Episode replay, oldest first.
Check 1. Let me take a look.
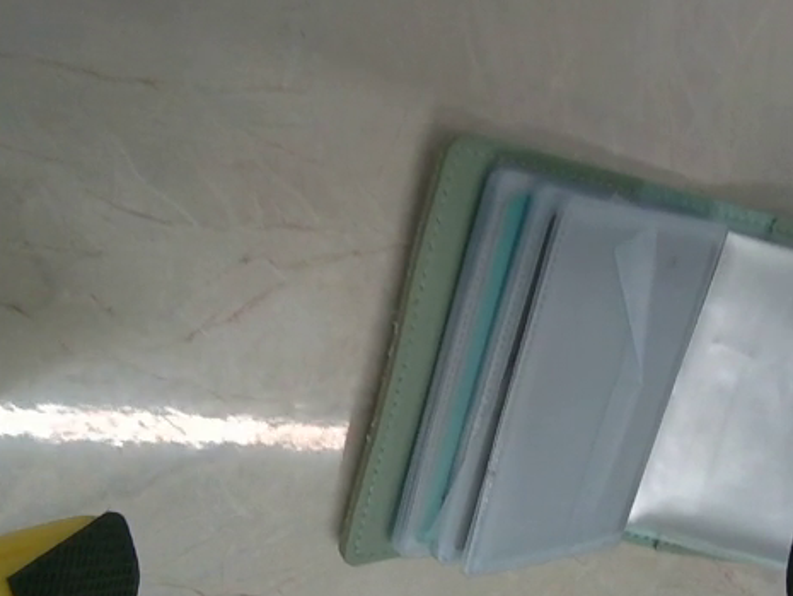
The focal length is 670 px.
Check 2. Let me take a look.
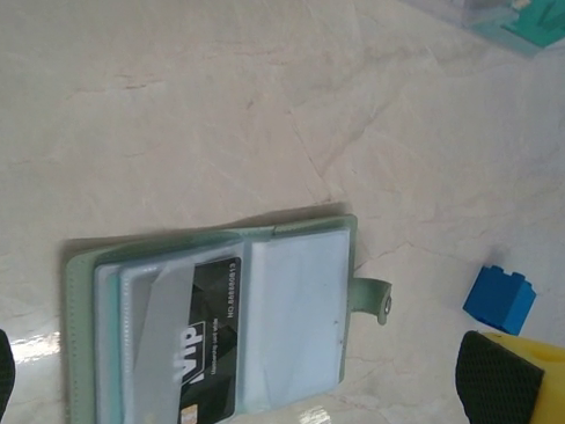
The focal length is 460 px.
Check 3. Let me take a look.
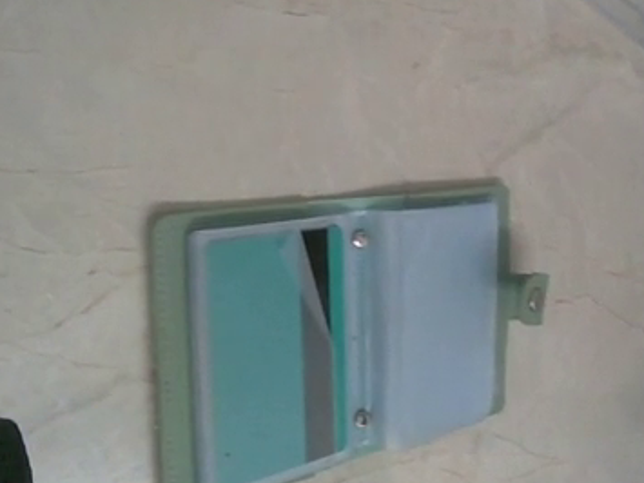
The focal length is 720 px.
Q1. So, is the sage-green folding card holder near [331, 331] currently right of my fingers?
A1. no

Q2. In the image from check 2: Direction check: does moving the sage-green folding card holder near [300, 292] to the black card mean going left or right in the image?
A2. left

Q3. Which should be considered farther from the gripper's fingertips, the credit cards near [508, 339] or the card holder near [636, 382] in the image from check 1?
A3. the card holder

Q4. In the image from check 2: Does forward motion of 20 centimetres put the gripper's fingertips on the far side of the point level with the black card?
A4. yes

